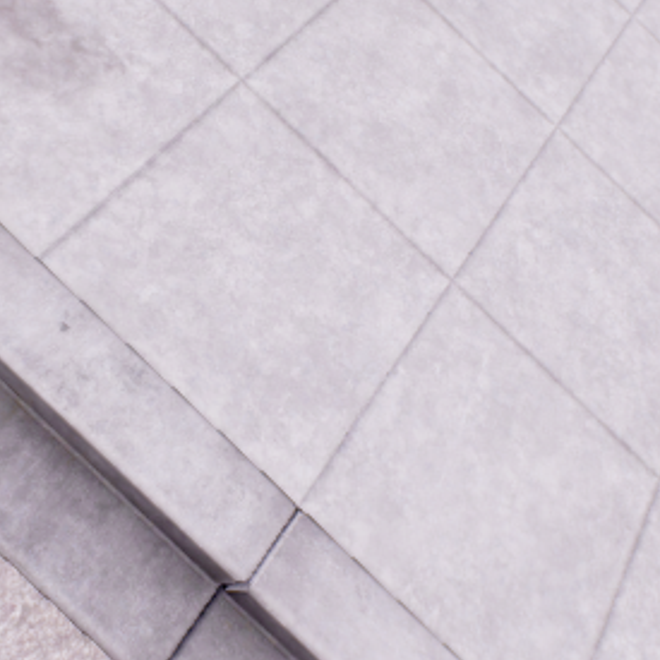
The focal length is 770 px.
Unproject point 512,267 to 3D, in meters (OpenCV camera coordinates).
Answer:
(0.79, -0.30, 3.64)

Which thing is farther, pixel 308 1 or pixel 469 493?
pixel 308 1

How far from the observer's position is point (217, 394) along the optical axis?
8.90ft

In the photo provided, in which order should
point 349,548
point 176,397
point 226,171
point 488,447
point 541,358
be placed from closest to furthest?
point 176,397 → point 349,548 → point 226,171 → point 488,447 → point 541,358

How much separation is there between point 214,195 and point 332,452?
3.53ft

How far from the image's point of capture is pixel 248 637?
2.72 metres

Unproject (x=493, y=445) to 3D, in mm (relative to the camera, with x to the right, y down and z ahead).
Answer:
(621, 448, 3260)

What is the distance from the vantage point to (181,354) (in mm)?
2690

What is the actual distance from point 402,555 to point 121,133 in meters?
1.88

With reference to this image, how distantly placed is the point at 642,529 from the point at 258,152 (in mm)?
2235

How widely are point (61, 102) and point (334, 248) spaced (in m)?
1.23

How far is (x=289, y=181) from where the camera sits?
10.4 ft

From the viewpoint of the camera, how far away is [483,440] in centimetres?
324

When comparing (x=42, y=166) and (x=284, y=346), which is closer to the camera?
(x=42, y=166)

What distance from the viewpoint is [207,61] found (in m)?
3.15

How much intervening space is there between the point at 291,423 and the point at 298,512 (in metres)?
0.31

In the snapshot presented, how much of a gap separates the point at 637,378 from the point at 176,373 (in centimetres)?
222

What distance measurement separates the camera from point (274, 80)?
330 cm

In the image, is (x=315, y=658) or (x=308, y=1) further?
(x=308, y=1)

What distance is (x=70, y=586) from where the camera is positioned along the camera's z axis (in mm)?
2460

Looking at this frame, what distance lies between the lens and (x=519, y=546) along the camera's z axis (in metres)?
3.17

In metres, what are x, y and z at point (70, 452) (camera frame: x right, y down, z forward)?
(-0.91, 0.42, 2.58)

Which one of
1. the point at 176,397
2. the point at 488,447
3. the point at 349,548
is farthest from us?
the point at 488,447
